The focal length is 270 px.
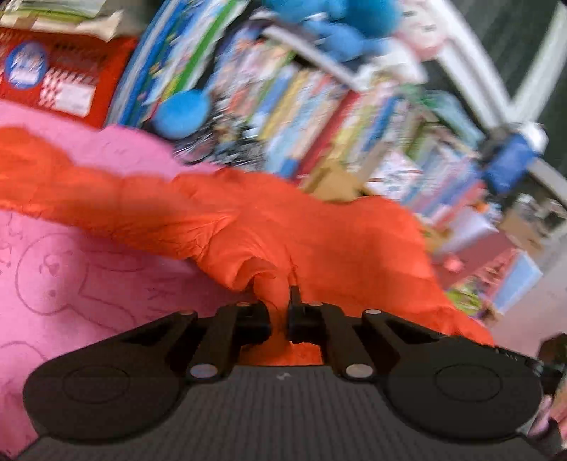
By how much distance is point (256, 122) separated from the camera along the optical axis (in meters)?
0.43

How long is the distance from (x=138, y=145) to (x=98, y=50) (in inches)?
6.30

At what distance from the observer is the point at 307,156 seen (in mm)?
474

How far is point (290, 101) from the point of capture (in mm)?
423

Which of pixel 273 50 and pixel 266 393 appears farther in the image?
pixel 273 50

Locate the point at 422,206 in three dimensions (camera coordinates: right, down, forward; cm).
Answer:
(37.8, -6.6, 64.8)

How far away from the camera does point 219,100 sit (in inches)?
14.79

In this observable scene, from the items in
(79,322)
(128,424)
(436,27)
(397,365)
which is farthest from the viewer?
(436,27)

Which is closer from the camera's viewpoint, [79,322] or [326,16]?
[79,322]

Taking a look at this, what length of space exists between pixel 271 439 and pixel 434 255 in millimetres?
771

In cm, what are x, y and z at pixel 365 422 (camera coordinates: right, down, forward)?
(1.7, 3.9, 4.1)

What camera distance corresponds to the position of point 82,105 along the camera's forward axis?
26.8 centimetres

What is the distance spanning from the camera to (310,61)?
14.90 inches

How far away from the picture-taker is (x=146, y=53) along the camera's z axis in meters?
0.27

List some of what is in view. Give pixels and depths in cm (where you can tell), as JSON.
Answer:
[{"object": "sleeve", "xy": [89, 202]}, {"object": "pink blanket", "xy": [71, 284], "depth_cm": 14.4}, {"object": "puffy jacket", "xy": [319, 231]}]

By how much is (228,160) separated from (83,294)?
0.32 m

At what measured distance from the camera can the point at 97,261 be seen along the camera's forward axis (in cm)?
17.2

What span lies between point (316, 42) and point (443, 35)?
0.34 metres
